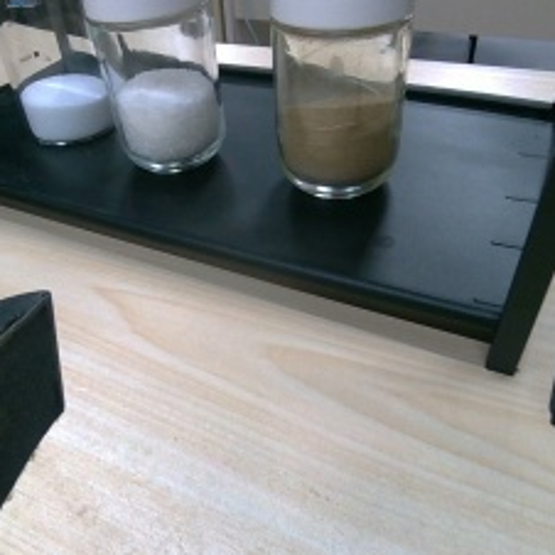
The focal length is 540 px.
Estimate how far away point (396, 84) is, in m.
0.228
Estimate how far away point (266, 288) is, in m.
0.234
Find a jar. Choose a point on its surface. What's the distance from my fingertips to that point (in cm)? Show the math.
Where the fingertips would meet: pixel (296, 306), depth: about 11.2 cm
Jar: pixel (340, 20), depth: about 20.2 cm
Ahead = object depth - fingertip depth = 20.2 - 11.2 = 9.0 cm
Right of the fingertips: about 2.4 cm
Down from the fingertips: about -10.3 cm
Straight-line distance = sqrt(ahead^2 + right^2 + down^2) = sqrt(9.0^2 + 2.4^2 + (-10.3)^2) = 13.9 cm
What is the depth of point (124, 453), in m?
0.176
